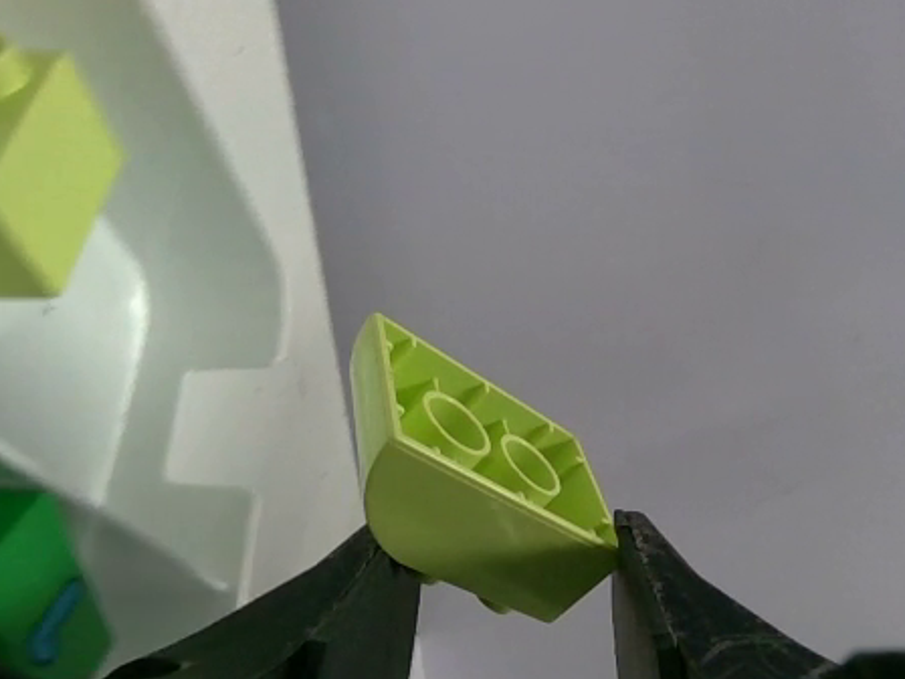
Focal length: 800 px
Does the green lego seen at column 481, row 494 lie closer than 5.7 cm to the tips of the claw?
Yes.
